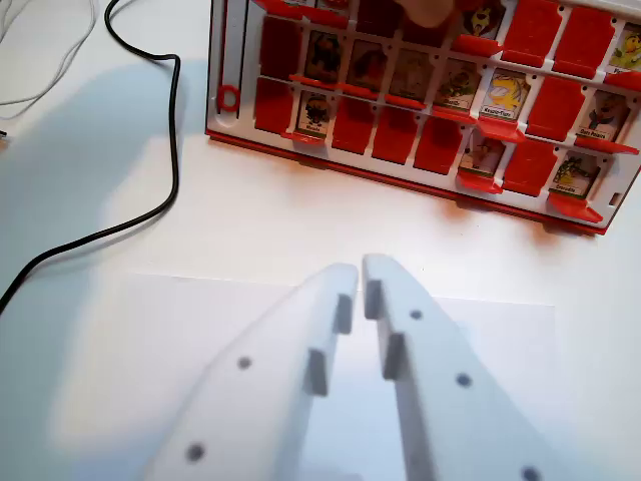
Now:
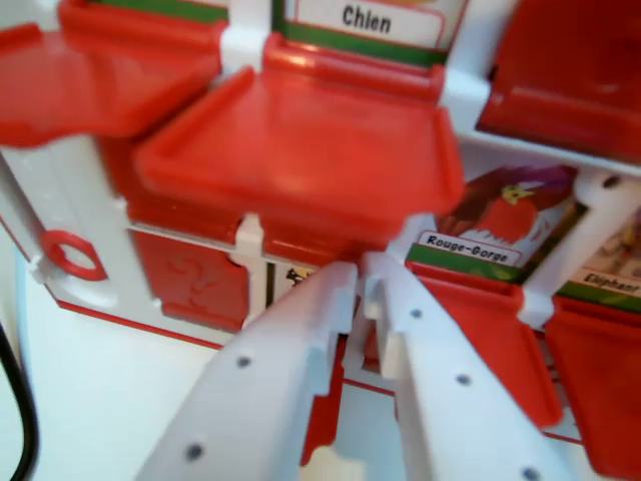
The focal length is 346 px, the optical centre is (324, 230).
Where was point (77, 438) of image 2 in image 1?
[199, 192]
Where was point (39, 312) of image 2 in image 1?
[190, 142]
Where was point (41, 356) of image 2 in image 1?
[187, 159]
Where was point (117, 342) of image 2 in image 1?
[225, 154]
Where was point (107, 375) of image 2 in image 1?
[218, 167]
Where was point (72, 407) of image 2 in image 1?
[199, 179]
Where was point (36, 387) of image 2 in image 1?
[182, 171]
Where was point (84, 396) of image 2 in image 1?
[206, 175]
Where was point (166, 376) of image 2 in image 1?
[245, 168]
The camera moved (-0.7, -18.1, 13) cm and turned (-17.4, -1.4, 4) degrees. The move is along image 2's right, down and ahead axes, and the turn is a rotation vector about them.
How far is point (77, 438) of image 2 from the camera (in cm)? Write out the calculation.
In image 1: (199, 192)
Lens distortion: small
Without the rotation = (199, 192) rotated by (17.4, 1.4, -4) degrees = (193, 89)
Shift in y = 89 − 438 = -349 px
Pixels from centre = 89 − 230 = -141 px
Depth = (focal length × move down − pixels from centre × move ahead) ÷ shift = (346 × (-18.1) − (-141) × 13) ÷ (-349) = (-6262.6 − (-1833)) ÷ (-349) = -4429.6 ÷ (-349) = 12.7 cm
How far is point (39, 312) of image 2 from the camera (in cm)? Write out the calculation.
In image 1: (190, 142)
Lens distortion: small
Without the rotation = (190, 142) rotated by (17.4, 1.4, -4) degrees = (172, 30)
Shift in y = 30 − 312 = -282 px
Pixels from centre = 30 − 230 = -200 px
Depth = (focal length × move down − pixels from centre × move ahead) ÷ shift = (346 × (-18.1) − (-200) × 13) ÷ (-282) = (-6262.6 − (-2600)) ÷ (-282) = -3662.6 ÷ (-282) = 13.0 cm
